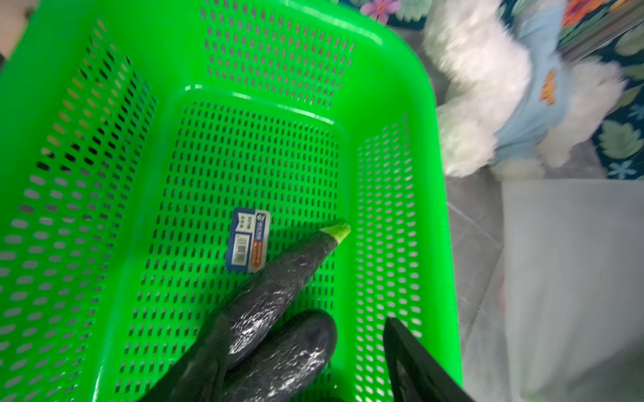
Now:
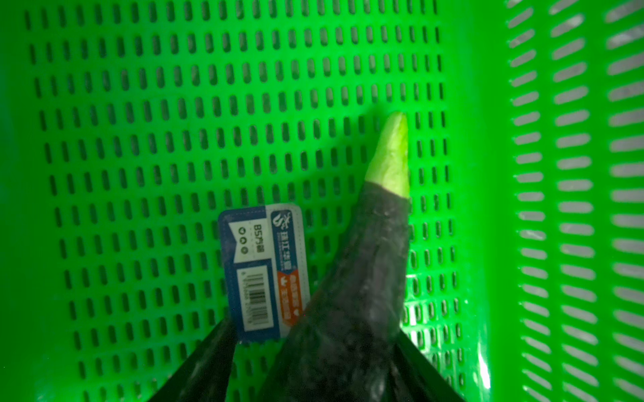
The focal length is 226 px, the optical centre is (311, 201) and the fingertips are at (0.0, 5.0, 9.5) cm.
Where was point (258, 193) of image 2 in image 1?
[253, 204]
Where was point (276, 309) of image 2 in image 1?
[249, 256]
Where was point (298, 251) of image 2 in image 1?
[265, 232]
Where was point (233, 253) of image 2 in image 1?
[236, 226]
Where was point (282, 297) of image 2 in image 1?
[253, 251]
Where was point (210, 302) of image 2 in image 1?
[218, 247]
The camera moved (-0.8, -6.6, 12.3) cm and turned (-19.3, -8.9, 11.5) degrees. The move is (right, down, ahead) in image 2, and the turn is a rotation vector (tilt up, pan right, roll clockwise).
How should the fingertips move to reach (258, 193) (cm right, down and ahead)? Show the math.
In image 1: (253, 204)
Lens distortion: small
With the camera's turn undone = (253, 204) rotated by (19.3, 8.9, -11.5) degrees = (282, 135)
Parallax in y = 135 - 193 = -58 px
Pixels from centre = 135 - 201 = -66 px
Depth = (focal length · move down - pixels from centre · move ahead) / parallax = (226 · (-6.6) - (-66) · 12.3) / (-58) = (-1491.6 - (-811.8)) / (-58) = -679.8 / (-58) = 11.7 cm
Right of the camera = (x - centre x) · depth / focal length = (258 - 311) · 11.7 / 226 = -2.7 cm
Down from the camera = (y - centre y) · depth / focal length = (193 - 201) · 11.7 / 226 = -0.4 cm
Offset = (right, down, depth) - fingertips = (-2.7, -0.4, 11.7) - (0.0, 5.0, 9.5) = (-2.7, -5.4, 2.2) cm
Between the fingers? no
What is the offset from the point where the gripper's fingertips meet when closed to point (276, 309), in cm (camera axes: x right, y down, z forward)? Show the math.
In image 1: (249, 256)
Lens distortion: small
With the camera's turn undone = (249, 256) rotated by (19.3, 8.9, -11.5) degrees = (291, 186)
Parallax in y = 186 - 309 = -123 px
Pixels from centre = 186 - 201 = -15 px
Depth = (focal length · move down - pixels from centre · move ahead) / parallax = (226 · (-6.6) - (-15) · 12.3) / (-123) = (-1491.6 - (-184.5)) / (-123) = -1307.1 / (-123) = 10.6 cm
Right of the camera ≈ -1.6 cm
Down from the camera ≈ 4.8 cm
Offset = (right, down, depth) - fingertips = (-1.6, 4.8, 10.6) - (0.0, 5.0, 9.5) = (-1.6, -0.2, 1.1) cm
Between the fingers? maybe
